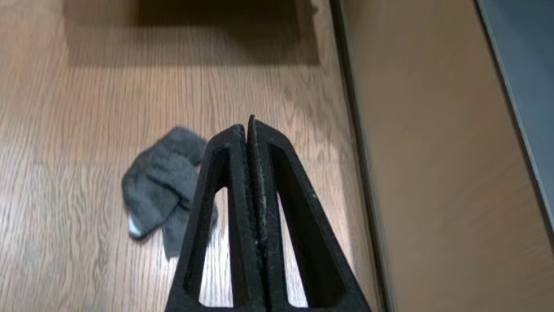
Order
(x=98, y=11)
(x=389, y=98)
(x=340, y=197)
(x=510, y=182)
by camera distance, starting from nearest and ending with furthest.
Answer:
(x=510, y=182) < (x=389, y=98) < (x=340, y=197) < (x=98, y=11)

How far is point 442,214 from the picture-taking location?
562 mm

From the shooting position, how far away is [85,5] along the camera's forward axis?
91.6 cm

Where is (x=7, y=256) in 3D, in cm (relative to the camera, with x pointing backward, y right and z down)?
(-68.9, -38.3, 14.1)

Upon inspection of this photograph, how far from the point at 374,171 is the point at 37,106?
539 millimetres

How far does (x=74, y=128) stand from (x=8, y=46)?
0.697 ft

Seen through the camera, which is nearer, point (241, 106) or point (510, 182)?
point (510, 182)

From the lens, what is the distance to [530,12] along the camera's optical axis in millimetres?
498

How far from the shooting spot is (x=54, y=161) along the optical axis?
766 mm

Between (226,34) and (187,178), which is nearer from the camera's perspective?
(187,178)

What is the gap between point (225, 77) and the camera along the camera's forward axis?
0.883 m

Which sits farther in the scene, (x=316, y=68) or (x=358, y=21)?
(x=316, y=68)

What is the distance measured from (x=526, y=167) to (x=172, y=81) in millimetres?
589

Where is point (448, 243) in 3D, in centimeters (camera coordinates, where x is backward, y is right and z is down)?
(-54.9, 16.9, 8.7)

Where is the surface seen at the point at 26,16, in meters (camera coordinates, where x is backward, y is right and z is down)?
(-0.886, -0.455, -0.254)

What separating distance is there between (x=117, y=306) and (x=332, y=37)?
0.590m

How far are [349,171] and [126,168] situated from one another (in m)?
0.347

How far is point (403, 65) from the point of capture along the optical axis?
668 millimetres

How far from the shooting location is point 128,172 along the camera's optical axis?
0.765 meters

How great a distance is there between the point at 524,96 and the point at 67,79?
67.9cm

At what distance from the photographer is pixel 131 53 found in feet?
2.887

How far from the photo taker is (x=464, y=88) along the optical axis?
1.712 ft

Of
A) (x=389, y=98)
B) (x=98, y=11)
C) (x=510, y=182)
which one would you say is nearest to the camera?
(x=510, y=182)
